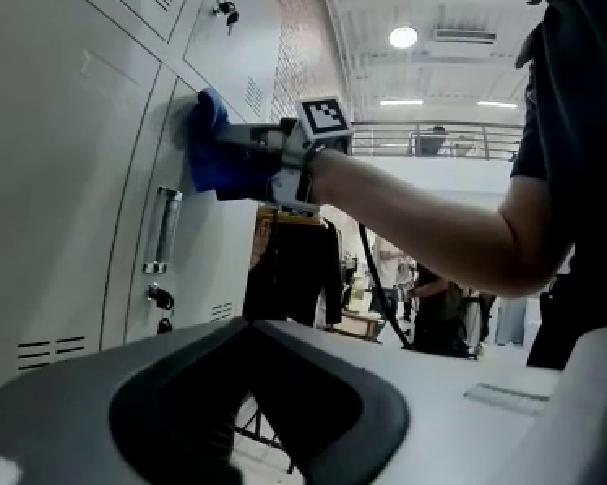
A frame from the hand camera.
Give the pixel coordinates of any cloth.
(211, 140)
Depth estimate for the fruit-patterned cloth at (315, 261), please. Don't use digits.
No fruit-patterned cloth in this image
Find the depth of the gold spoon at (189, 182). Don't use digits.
Not in frame
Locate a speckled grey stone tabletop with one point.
Not in this picture
